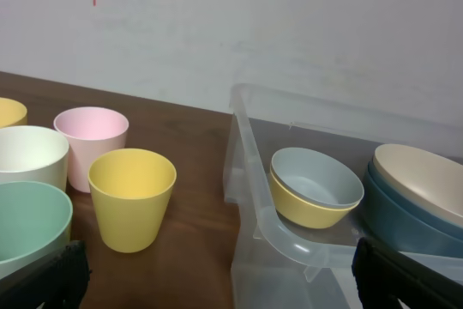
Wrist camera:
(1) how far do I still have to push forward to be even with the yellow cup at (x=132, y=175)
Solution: Approx. 18.2 cm
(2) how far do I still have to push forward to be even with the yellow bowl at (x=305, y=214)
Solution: Approx. 19.1 cm
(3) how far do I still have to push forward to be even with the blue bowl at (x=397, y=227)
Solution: Approx. 17.9 cm
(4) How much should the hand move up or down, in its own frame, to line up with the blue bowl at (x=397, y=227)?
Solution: 14.3 cm down
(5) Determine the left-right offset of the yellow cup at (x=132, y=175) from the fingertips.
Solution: 8.7 cm to the left
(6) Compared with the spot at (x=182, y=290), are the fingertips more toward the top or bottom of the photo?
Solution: Top
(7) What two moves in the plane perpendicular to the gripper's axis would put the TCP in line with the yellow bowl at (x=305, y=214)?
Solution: 10.5 cm to the right and 13.3 cm down
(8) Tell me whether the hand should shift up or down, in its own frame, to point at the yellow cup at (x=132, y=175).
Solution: Down
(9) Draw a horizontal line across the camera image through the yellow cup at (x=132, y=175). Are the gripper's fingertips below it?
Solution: Yes
